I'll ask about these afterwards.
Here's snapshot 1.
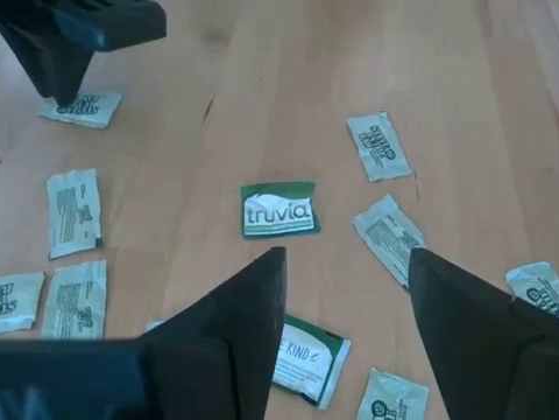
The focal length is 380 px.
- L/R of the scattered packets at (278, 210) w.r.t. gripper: Left
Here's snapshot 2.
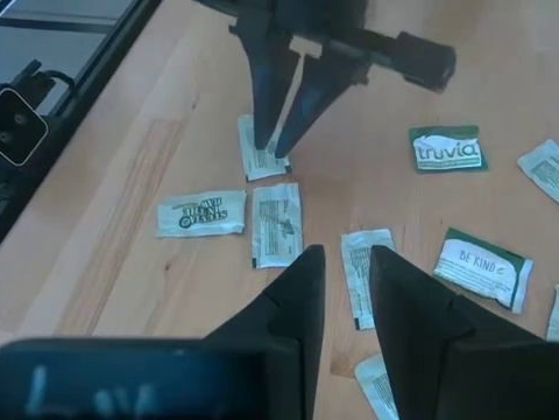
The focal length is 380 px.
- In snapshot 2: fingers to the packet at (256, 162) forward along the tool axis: 181 millimeters
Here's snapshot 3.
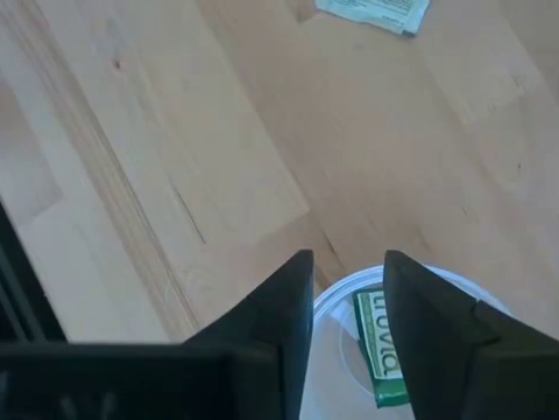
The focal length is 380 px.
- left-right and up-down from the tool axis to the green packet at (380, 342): Right by 23 millimeters, down by 71 millimeters
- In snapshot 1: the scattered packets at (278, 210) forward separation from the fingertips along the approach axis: 144 millimeters
